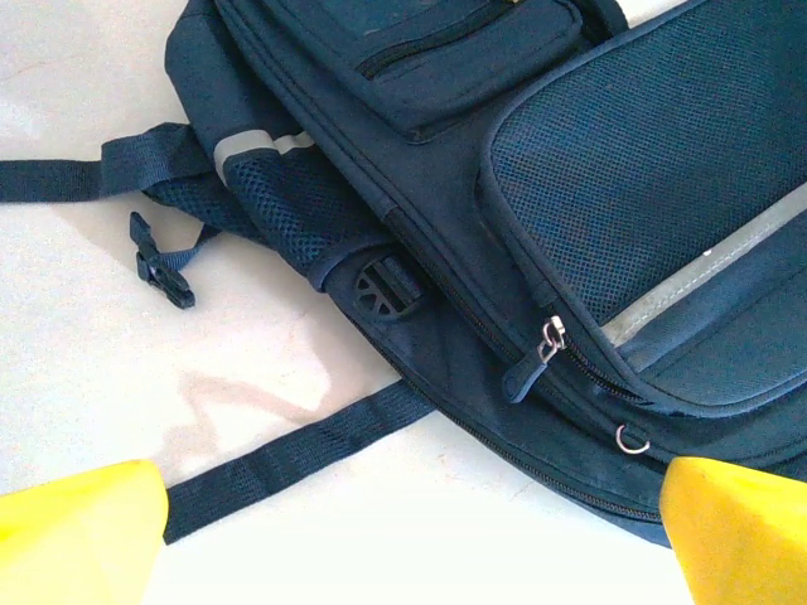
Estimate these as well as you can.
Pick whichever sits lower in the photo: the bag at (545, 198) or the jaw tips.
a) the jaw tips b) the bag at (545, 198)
a
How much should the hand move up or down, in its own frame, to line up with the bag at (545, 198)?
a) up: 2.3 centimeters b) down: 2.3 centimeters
a
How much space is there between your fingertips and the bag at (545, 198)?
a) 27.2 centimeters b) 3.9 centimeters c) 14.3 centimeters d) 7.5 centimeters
c
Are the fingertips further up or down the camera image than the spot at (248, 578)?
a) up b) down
a
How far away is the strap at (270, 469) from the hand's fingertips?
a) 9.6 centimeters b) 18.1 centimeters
b
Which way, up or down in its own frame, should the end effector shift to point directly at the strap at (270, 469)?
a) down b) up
a
